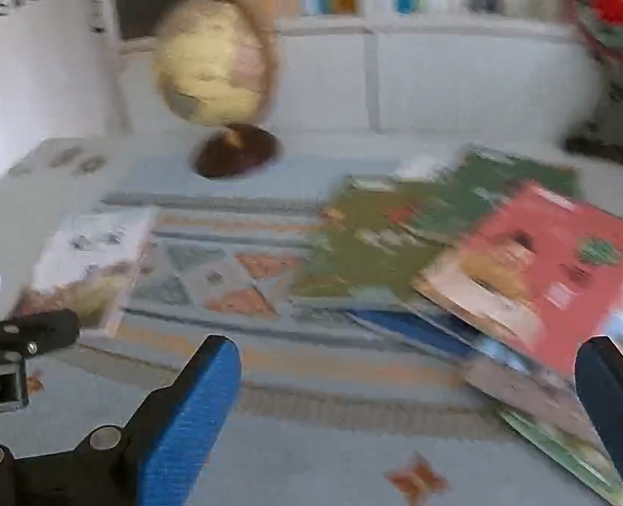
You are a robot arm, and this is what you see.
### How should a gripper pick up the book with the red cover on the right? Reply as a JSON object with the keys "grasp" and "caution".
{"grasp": "pinch it across its thickness at a free edge", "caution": "lift slowly so the books it overlaps do not slide and the cover does not bend"}

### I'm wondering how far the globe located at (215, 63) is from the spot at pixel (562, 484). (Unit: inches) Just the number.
22.0

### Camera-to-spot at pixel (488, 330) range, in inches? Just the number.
13.9

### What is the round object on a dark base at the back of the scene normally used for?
It is normally used to show the Earth's lands and seas and to find places on them.

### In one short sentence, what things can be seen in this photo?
A globe, several books or booklets, a patterned rug, a white shelf unit at the back and parts of a gripper can be seen.

